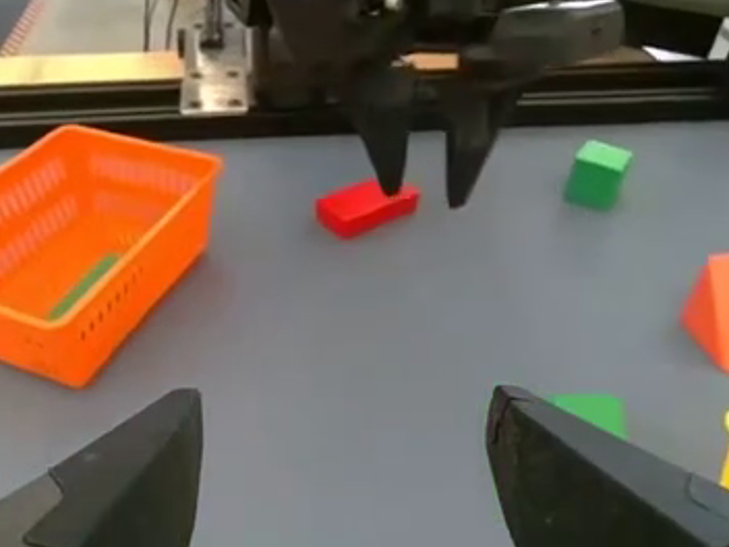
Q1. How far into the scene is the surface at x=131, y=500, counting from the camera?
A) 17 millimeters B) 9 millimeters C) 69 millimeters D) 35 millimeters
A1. C)

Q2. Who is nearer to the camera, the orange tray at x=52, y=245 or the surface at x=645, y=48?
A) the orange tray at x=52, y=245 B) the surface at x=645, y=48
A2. A)

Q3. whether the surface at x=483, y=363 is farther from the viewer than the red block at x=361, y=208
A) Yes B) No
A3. B)

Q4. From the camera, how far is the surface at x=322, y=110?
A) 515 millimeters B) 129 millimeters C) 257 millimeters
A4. A)

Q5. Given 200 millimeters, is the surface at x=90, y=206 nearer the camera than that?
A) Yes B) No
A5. B)

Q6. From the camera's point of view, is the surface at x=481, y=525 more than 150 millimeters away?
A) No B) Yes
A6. B)

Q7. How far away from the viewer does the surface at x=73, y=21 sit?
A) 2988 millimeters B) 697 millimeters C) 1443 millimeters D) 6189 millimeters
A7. A)

